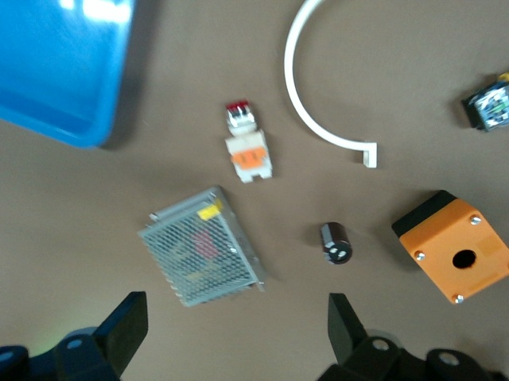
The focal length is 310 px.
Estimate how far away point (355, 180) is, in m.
0.339
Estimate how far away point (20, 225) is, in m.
0.404
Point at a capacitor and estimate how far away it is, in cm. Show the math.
Position in the image: (336, 246)
Opposite edges: (322, 247), (347, 239)
Span in pixels = √((347 - 322)² + (247 - 239)²) = 26 px
True span ≈ 2.8 cm
Depth = focal length × true span / span in pixels = 310 × 2.8 / 26 = 33.4 cm
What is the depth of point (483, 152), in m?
0.316
